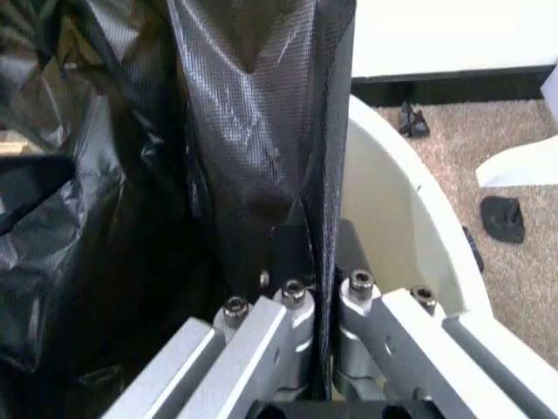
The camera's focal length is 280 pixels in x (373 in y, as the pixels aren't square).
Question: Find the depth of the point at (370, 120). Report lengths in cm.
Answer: Looks like 19.1 cm.

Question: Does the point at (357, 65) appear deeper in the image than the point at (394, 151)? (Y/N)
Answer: Y.

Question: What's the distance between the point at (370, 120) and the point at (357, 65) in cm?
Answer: Estimated: 29.3 cm.

